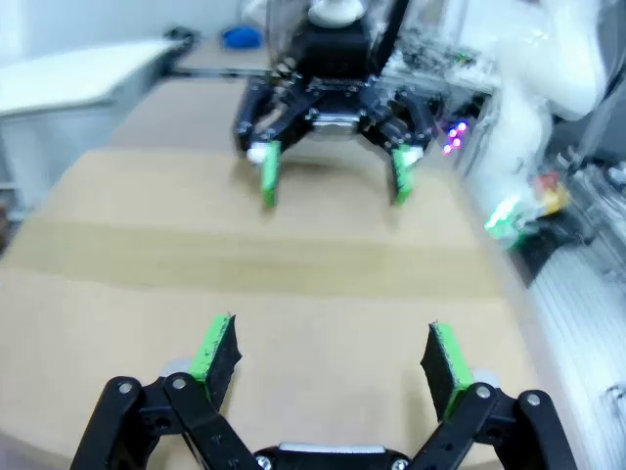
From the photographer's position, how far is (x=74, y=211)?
0.218m

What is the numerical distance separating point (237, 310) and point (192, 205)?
0.101m

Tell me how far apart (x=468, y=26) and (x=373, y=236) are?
5.682 ft

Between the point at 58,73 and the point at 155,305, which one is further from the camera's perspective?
the point at 58,73

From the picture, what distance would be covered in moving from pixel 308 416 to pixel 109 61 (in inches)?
45.44

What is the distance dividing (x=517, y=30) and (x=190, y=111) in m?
1.602

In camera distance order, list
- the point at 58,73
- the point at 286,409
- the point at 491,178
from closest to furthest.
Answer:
the point at 286,409, the point at 491,178, the point at 58,73

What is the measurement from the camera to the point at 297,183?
28.7cm

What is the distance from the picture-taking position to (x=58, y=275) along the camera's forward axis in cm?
17.5

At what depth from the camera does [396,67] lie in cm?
150.2

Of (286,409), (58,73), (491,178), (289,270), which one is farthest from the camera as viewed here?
(58,73)

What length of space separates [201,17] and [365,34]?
2.855m

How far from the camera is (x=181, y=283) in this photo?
187mm

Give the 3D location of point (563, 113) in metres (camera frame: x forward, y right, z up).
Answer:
(0.468, 0.424, 0.215)

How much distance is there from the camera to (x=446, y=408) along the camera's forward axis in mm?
102

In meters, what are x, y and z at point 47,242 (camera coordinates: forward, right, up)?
(0.193, -0.180, -0.001)

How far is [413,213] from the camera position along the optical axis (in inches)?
10.77

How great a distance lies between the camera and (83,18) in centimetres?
136.0

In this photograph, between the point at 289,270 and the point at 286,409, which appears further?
the point at 289,270

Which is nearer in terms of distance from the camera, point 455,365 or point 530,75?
point 455,365

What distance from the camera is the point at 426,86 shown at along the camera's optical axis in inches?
58.84

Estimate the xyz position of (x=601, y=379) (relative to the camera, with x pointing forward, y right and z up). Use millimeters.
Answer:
(443, 509, -246)

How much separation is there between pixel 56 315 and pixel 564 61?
2.140 feet
